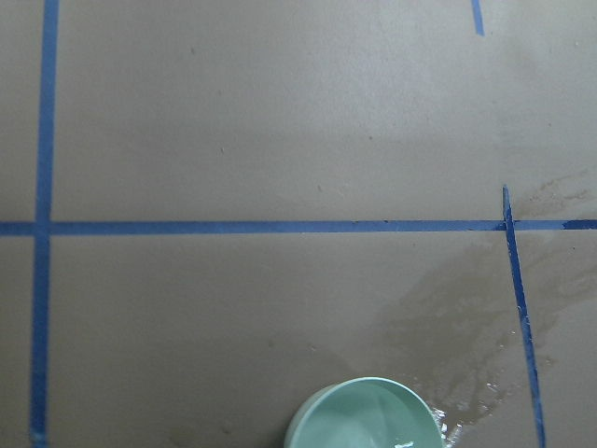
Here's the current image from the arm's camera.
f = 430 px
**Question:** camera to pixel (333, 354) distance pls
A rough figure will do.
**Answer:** 34 cm

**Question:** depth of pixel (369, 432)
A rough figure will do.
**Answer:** 33 cm

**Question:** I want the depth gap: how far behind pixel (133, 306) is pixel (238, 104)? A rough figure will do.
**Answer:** 5 cm

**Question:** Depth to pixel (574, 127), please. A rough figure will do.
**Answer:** 47 cm

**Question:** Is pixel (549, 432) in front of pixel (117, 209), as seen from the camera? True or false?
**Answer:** False

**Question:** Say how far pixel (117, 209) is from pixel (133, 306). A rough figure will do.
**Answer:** 7 cm

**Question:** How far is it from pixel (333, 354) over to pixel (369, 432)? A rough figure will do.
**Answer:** 6 cm

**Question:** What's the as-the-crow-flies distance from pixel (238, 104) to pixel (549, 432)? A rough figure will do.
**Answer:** 40 cm

